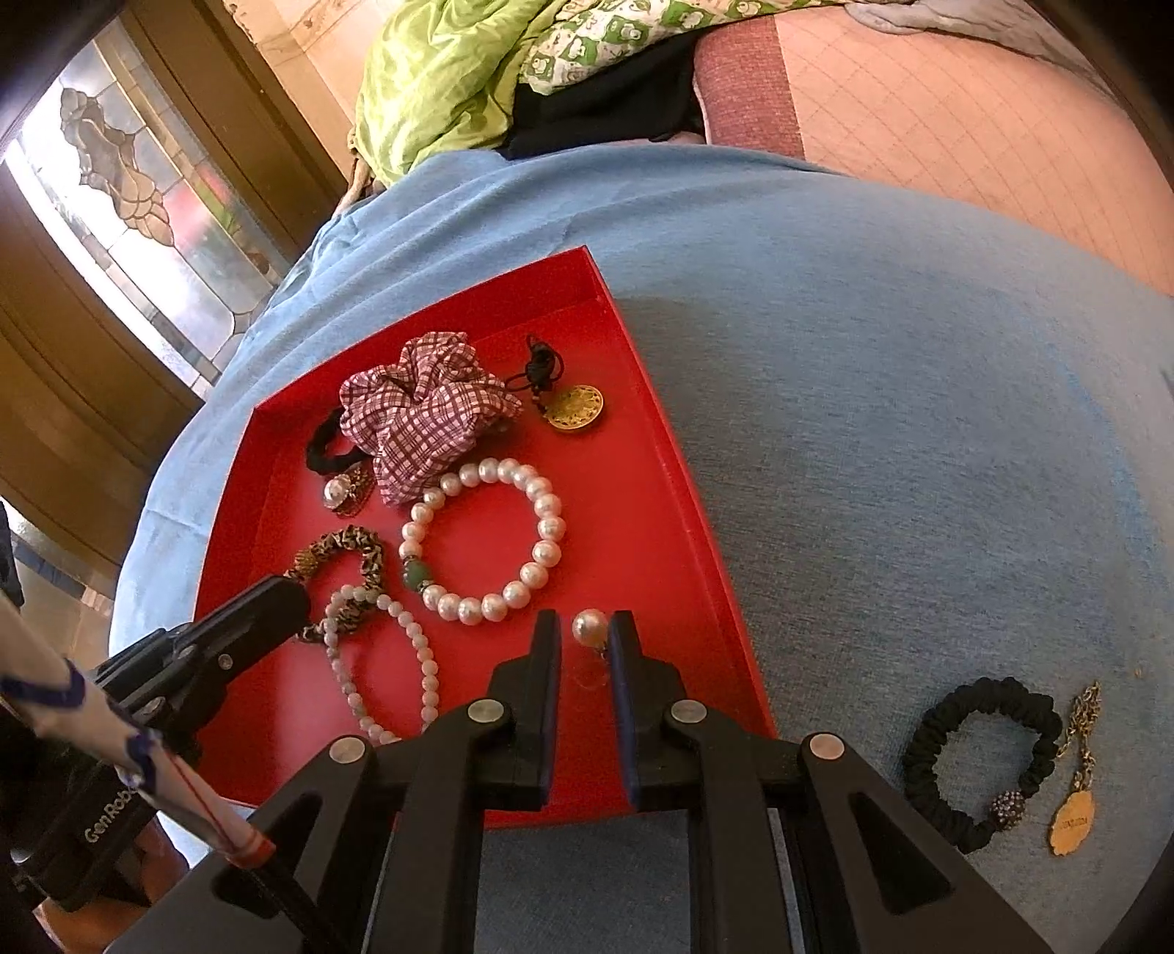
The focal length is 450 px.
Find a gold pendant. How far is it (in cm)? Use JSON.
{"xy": [572, 409], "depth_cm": 18.7}
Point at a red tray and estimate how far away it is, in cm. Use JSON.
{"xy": [637, 548], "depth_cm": 15.1}
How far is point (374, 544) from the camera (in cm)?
17.8
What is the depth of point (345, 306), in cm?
33.6
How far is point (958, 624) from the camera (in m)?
0.101
